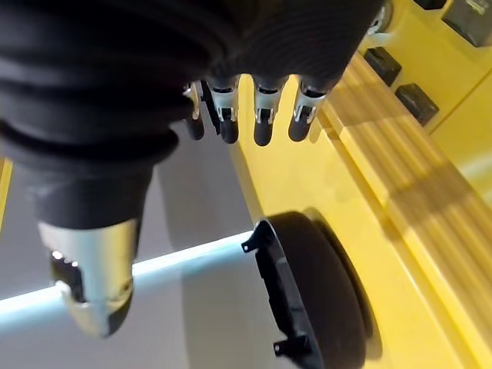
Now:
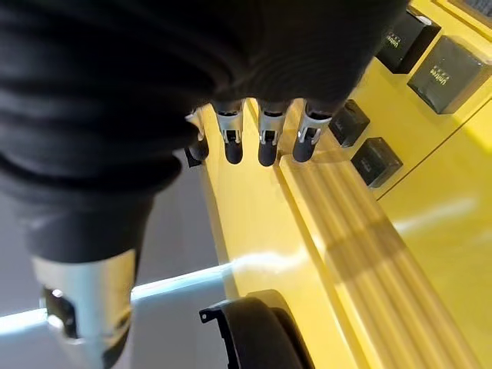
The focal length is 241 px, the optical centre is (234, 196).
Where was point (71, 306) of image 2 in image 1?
on the gripper
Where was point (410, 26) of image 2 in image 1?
out of view
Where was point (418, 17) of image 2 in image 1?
out of view
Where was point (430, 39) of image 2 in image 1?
out of view
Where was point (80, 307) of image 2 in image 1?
on the gripper
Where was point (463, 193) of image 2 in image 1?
out of view
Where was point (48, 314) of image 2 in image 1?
on the gripper
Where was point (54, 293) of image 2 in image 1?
on the gripper
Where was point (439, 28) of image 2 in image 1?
out of view
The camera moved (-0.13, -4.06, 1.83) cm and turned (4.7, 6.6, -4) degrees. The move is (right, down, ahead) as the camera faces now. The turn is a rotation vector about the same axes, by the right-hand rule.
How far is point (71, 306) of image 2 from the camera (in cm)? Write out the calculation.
Same point in image 1: it moves with the camera, so can't triangulate
Estimated depth ≈ 7.7 cm
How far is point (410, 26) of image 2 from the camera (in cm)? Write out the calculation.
Same point in image 1: out of view, so can't triangulate
Estimated depth ≈ 46.2 cm
